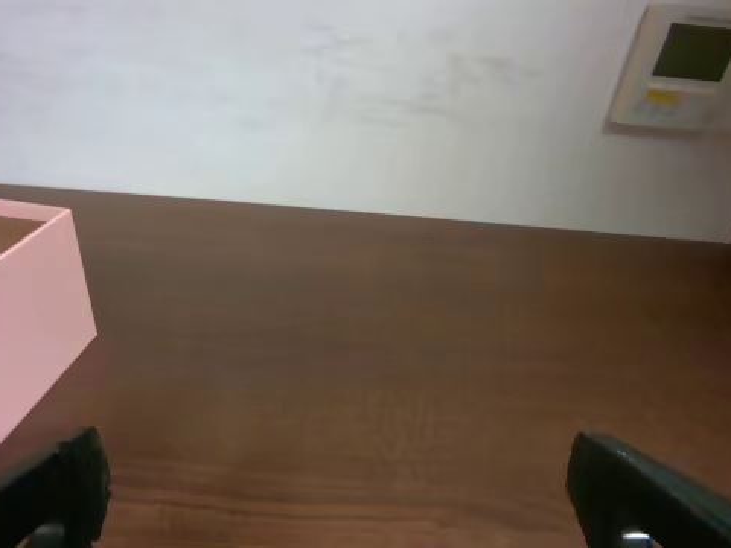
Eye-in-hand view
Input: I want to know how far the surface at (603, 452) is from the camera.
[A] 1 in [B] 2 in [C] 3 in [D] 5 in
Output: [C]
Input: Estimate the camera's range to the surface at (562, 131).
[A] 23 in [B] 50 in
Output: [A]
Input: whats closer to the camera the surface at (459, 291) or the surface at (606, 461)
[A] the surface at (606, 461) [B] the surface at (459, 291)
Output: [A]
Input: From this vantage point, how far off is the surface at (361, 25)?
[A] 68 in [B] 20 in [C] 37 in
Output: [B]
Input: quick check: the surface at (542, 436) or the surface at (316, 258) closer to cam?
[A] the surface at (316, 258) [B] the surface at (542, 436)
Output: [B]
